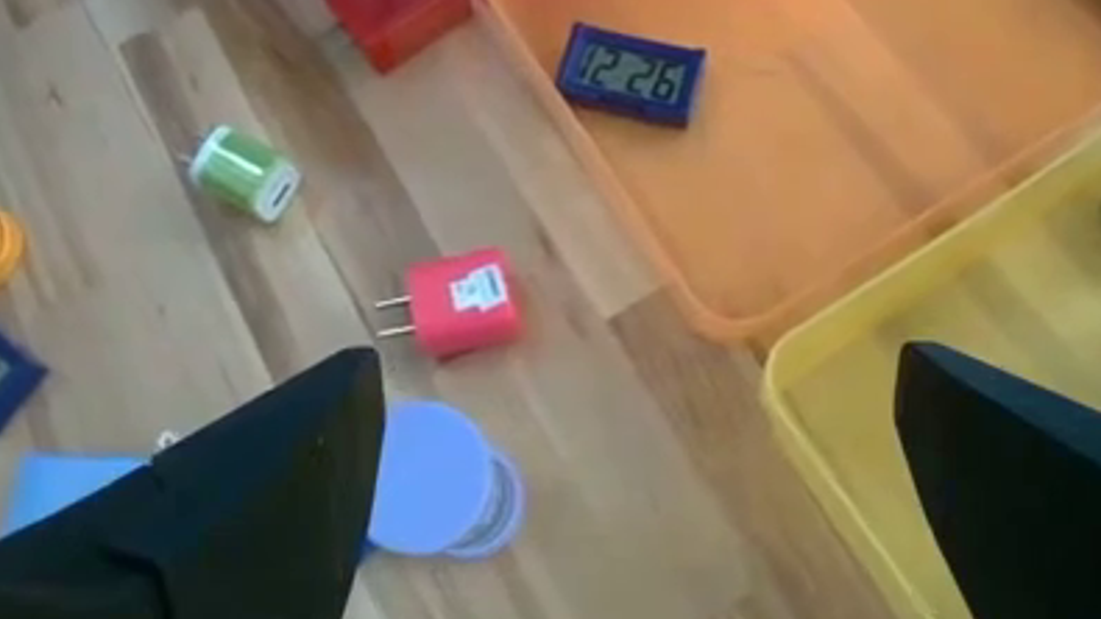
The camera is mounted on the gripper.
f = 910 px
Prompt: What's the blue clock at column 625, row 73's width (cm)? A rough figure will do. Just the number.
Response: 4

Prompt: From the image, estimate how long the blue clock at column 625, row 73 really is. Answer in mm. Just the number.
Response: 60

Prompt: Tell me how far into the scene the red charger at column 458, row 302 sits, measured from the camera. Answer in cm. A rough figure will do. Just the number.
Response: 35

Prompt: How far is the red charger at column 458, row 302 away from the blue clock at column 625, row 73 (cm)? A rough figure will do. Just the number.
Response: 13

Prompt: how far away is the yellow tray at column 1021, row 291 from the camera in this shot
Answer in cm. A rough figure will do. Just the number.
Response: 37

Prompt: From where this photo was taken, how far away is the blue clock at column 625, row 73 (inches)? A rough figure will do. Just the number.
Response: 16

